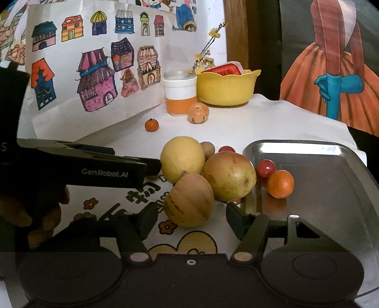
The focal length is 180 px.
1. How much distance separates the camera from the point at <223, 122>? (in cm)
about 37.7 cm
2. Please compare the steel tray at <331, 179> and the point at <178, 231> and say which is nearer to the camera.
the point at <178, 231>
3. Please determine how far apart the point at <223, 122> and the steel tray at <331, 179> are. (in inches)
about 9.9 in
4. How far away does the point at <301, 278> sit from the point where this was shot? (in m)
about 0.039 m
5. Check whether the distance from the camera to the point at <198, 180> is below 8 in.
yes
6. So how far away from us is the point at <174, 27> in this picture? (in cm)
about 37.1 cm
